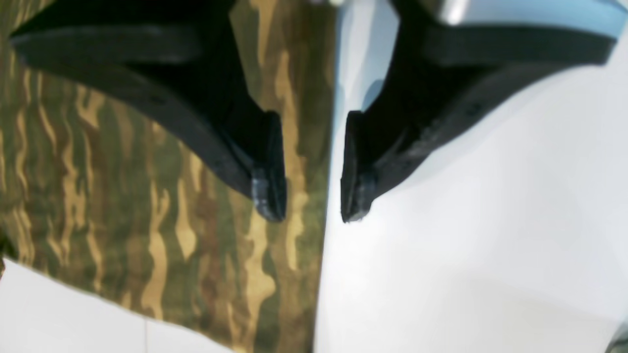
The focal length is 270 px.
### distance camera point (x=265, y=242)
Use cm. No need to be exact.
Approximately 19cm.

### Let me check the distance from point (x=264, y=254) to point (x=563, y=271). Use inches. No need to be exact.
About 7in, straight-line.

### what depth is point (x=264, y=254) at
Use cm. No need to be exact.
Roughly 19cm from the viewpoint.

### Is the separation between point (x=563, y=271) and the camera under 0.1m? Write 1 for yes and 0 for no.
0

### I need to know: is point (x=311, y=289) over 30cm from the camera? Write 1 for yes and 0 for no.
0

